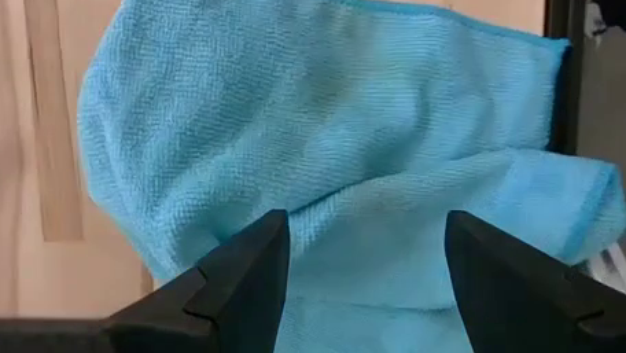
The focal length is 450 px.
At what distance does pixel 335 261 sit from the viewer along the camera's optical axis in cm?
18.7

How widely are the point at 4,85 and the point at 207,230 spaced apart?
0.342 feet

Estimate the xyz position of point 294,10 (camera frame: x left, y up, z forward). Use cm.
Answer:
(0.7, 6.8, 18.1)

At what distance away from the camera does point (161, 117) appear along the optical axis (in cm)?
17.0

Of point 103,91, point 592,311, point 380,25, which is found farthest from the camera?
point 380,25

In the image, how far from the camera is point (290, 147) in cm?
17.9

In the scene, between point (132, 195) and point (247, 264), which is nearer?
point (247, 264)

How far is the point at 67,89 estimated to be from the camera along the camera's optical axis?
0.619ft

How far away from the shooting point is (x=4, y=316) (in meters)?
0.20

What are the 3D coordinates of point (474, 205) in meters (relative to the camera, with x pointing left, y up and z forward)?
(-0.072, -0.013, 0.196)

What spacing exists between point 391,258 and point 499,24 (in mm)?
126

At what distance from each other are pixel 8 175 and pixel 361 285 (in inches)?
6.16

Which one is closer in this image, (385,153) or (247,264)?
(247,264)

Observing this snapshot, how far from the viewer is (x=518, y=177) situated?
194 millimetres

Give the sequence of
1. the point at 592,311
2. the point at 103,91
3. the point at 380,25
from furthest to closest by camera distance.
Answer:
the point at 380,25
the point at 103,91
the point at 592,311

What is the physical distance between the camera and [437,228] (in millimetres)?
195

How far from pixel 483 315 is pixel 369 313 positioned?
127 mm

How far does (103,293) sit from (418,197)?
147mm

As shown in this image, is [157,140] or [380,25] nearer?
[157,140]

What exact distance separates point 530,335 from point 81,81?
18.9 cm

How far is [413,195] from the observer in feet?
0.61

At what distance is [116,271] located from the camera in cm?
20.6

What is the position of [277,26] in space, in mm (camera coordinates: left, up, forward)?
(14, 60, 177)
